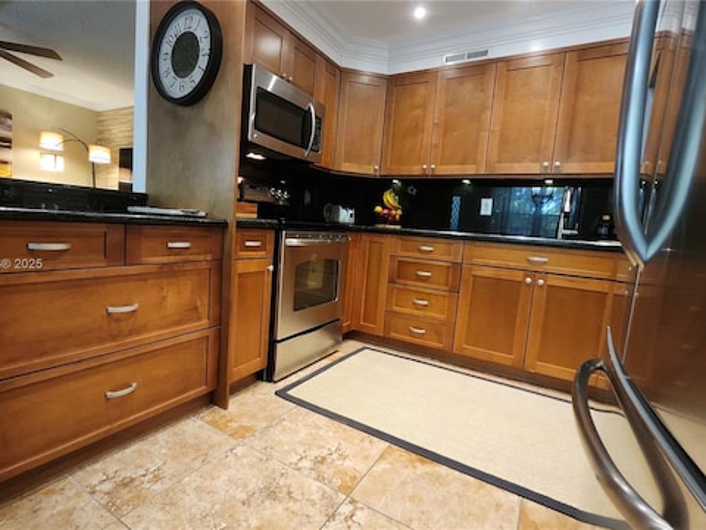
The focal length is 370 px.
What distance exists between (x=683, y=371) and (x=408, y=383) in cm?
178

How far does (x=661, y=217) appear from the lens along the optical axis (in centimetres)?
55

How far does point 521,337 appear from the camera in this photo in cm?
227

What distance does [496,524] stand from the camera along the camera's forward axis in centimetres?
117

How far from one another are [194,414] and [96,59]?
13.0 feet

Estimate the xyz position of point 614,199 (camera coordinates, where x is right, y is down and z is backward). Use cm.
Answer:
(41, -10, -61)

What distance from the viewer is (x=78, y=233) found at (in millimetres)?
1073

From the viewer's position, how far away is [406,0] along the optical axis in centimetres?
226

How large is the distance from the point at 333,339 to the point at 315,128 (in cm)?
140

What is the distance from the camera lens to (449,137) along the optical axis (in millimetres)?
2705

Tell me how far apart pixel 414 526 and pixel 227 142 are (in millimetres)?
1585

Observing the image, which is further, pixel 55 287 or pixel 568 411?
pixel 568 411

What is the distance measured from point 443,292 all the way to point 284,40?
6.09 feet

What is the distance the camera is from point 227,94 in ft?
5.13

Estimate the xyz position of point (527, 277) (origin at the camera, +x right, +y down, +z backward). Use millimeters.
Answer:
(1010, 73, -2240)

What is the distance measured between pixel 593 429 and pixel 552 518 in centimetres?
83

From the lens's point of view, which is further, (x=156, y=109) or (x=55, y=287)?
(x=156, y=109)

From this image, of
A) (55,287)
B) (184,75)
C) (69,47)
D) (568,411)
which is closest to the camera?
(55,287)

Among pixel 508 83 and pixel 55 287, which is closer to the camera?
pixel 55 287

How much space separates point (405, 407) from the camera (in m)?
1.85

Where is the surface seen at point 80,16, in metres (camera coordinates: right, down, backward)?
(-2.26, -2.05, -2.84)

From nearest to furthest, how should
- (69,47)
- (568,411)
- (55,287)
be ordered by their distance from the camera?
(55,287), (568,411), (69,47)

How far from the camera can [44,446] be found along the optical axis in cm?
105
